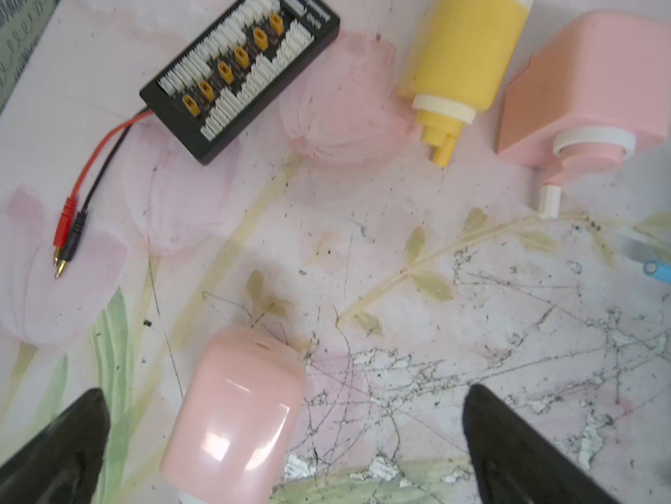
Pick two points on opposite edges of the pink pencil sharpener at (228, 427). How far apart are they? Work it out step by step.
Actual size ≈ 5.1 cm
Edge pixels: (180, 409), (285, 449)
Size in the image = sqrt((285 - 180)^2 + (449 - 409)^2) = 112 px
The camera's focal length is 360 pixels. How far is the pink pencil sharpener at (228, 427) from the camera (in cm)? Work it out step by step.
Distance = focal length * actual size / size in the image = 360 * 5.1 / 112 = 16.4 cm
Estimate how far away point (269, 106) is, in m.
0.275
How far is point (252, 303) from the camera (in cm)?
25.1
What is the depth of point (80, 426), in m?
0.084
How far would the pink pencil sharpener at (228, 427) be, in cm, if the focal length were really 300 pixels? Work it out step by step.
Distance = focal length * actual size / size in the image = 300 * 5.1 / 112 = 13.7 cm
